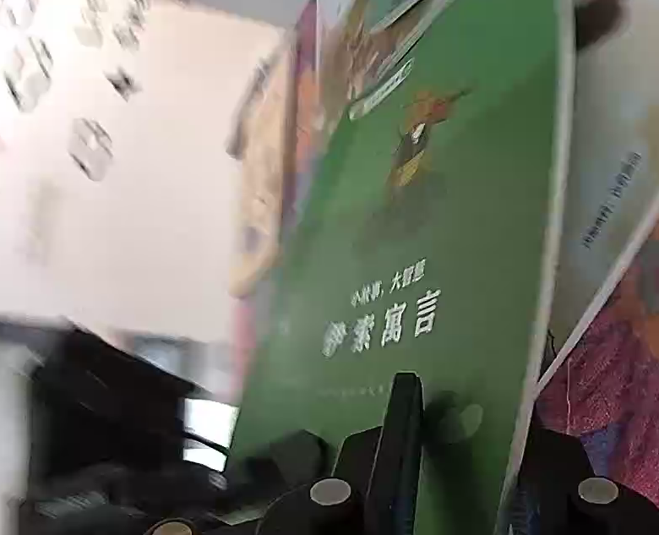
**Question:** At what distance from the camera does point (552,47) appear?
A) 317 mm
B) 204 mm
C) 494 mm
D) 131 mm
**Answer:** D

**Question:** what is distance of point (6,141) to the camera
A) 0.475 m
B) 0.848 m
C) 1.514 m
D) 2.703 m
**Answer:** C

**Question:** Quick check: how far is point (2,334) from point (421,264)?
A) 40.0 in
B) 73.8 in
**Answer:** B

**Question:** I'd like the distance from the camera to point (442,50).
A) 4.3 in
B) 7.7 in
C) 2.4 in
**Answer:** B

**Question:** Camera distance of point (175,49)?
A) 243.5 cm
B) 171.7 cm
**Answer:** B

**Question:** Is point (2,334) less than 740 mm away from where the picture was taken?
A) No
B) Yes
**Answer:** A

